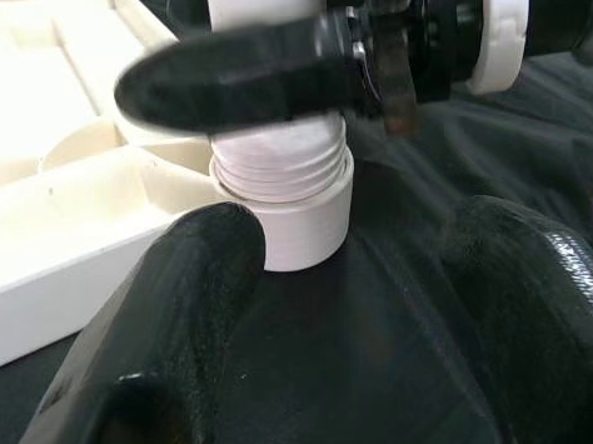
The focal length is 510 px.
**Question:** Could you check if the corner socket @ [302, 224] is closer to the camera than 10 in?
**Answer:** Yes

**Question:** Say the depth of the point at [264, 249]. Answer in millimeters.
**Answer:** About 112 mm from the camera.

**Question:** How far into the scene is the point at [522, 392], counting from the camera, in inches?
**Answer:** I'd say 2.8 in.

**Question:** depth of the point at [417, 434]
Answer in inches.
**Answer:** The point at [417, 434] sits about 5.8 in away.

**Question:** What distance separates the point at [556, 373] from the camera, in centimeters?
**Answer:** About 6.3 cm.

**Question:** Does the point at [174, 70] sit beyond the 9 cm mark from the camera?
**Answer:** Yes

